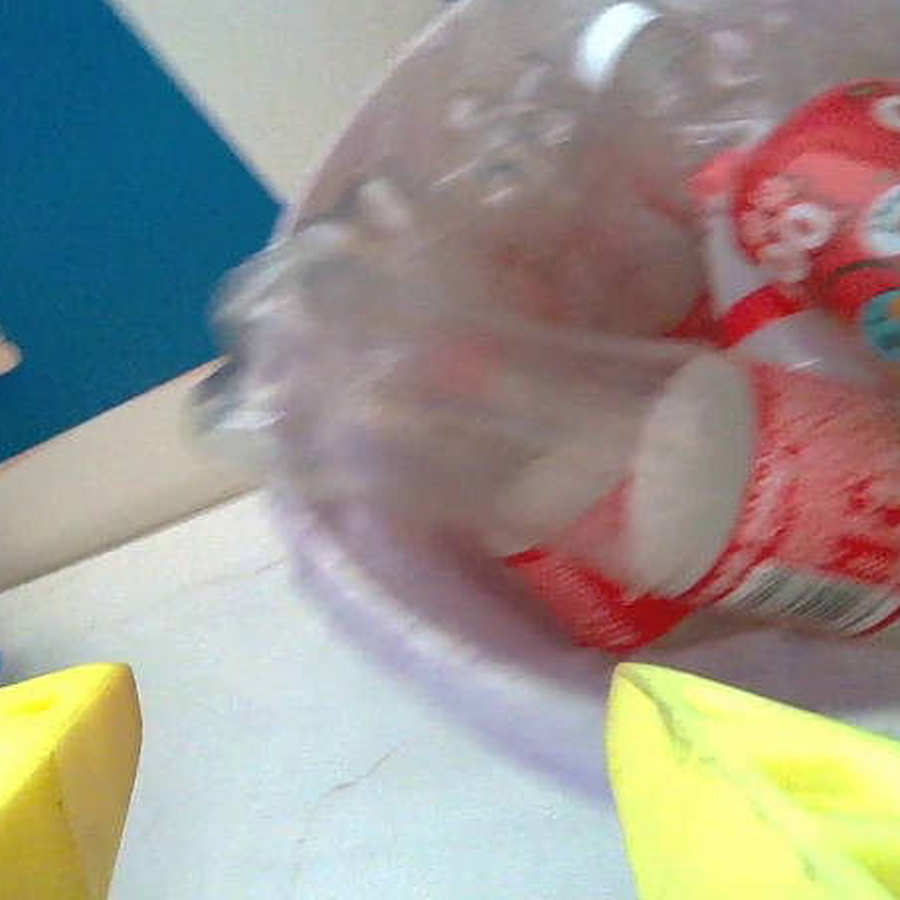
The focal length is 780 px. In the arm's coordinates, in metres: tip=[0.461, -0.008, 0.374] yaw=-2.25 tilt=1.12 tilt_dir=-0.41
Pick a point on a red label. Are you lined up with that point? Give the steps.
Red label: at (837, 198)
Going straight down, the gripper lands at: (572, 797)
Gap right in the picture ≈ 0.088 m
Gap up in the picture ≈ 0.142 m
Picture right, in the arm's axes = (cos(yaw), sin(yaw)) = (cos(-2.25), sin(-2.25)) = (-0.628, -0.778)
Picture up, in the arm's axes = (-sin(yaw), cos(yaw)) = (0.778, -0.628)
Move = gap right × picture right + gap up × picture up = 0.088 × (-0.628, -0.778) + 0.142 × (0.778, -0.628) = (0.055, -0.158) m
New position = tip + move = (0.461, -0.008) + (0.055, -0.158) = (0.516, -0.166) m
Distance to move = √(0.055² + (-0.158)²) = 0.167 m
Lined up (within 0.02 m)? 0.167 ≥ 0.02, so no
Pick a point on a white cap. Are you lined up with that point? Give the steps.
White cap: at (596, 54)
Going straight down, the gripper lands at: (572, 797)
Gap right in the picture ≈ 0.040 m
Gap up in the picture ≈ 0.243 m
Picture right, in the arm's axes = (cos(yaw), sin(yaw)) = (cos(-2.25), sin(-2.25)) = (-0.628, -0.778)
Picture up, in the arm's axes = (-sin(yaw), cos(yaw)) = (0.778, -0.628)
Move = gap right × picture right + gap up × picture up = 0.040 × (-0.628, -0.778) + 0.243 × (0.778, -0.628) = (0.164, -0.184) m
New position = tip + move = (0.461, -0.008) + (0.164, -0.184) = (0.625, -0.192) m
Distance to move = √(0.164² + (-0.184)²) = 0.246 m
Lined up (within 0.02 m)? 0.246 ≥ 0.02, so no
